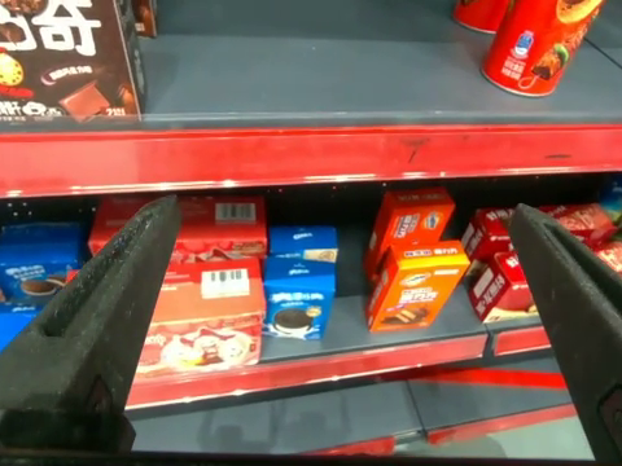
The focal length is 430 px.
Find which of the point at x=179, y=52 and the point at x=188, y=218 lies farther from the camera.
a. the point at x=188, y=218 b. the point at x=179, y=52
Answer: a
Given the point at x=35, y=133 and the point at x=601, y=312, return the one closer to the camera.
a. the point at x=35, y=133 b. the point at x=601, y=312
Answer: b
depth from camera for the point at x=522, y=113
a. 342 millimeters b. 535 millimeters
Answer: a
